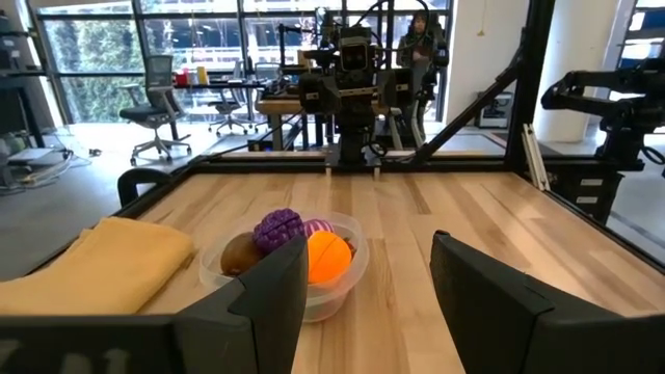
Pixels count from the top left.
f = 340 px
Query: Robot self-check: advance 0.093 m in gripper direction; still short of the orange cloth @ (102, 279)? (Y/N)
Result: Y
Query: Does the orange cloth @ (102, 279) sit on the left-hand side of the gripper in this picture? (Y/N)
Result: Y
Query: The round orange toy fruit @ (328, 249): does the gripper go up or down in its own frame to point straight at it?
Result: down
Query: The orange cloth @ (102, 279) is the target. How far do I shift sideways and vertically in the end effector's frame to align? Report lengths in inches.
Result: left: 10.2, down: 6.1
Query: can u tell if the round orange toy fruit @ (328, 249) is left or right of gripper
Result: left
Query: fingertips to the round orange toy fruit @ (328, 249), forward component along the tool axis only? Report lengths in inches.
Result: 7.1
